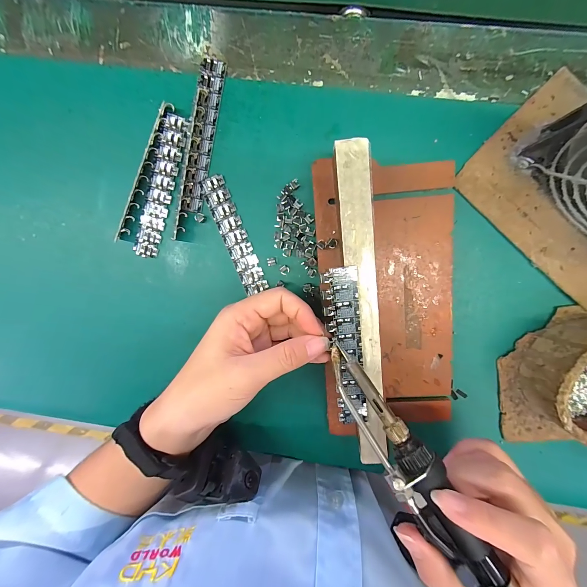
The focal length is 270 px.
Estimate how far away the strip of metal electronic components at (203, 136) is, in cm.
20.5
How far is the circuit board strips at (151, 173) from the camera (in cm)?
20.8
